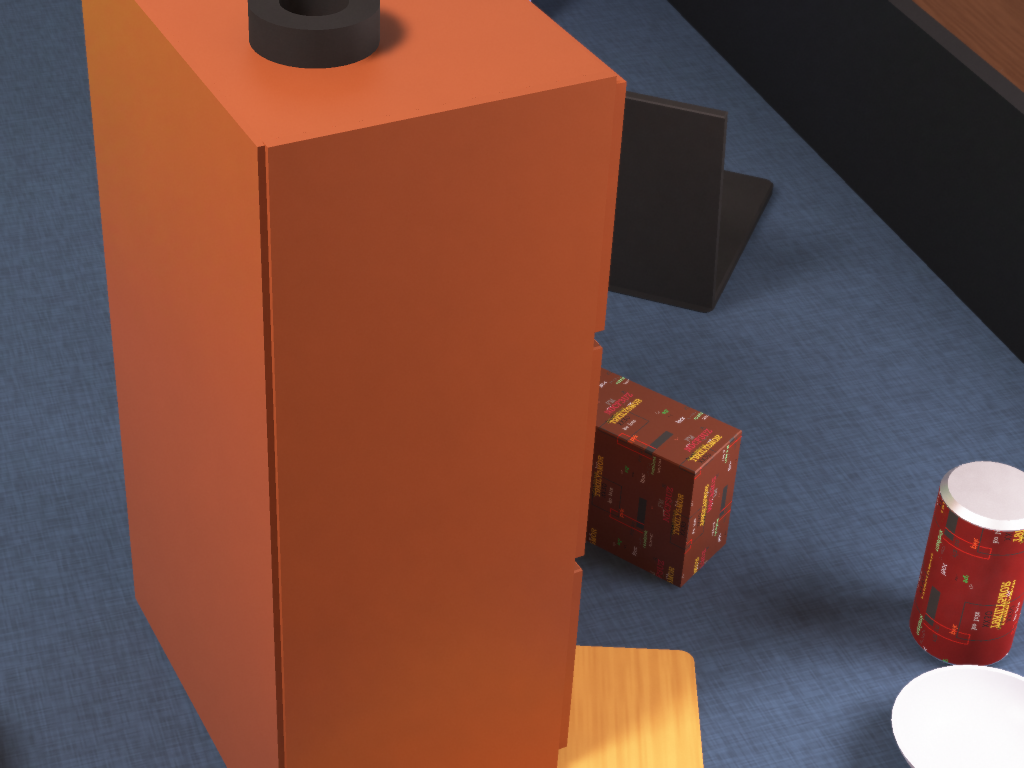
the spot at (x=836, y=663) vs the spot at (x=241, y=603) depth delta ... 21.9 centimetres
range offset the spot at (x=1003, y=53) behind the can at (x=972, y=566) ... 241.6 centimetres
distance between the spot at (x=1003, y=53) and the can at (x=972, y=566) ... 260.0 centimetres
